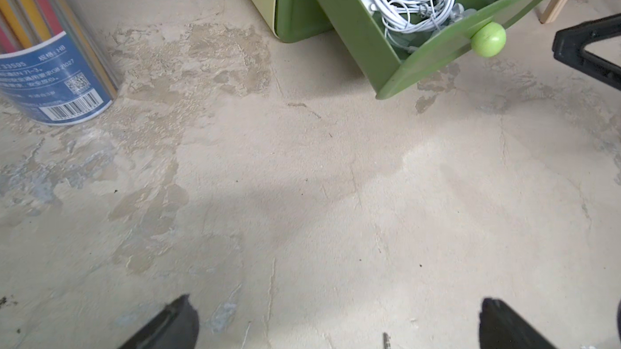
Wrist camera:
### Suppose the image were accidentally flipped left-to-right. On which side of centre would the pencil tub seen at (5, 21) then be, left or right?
right

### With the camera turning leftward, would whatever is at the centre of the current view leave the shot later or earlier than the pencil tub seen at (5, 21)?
earlier

